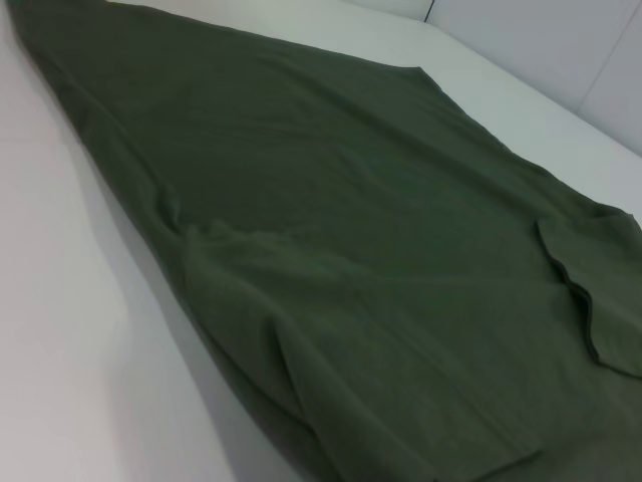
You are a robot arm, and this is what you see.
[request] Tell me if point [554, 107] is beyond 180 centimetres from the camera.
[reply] No.
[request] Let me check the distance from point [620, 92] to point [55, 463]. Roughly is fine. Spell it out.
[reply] One hundred centimetres.
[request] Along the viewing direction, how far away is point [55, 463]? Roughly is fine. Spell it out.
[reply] Twenty-one centimetres.
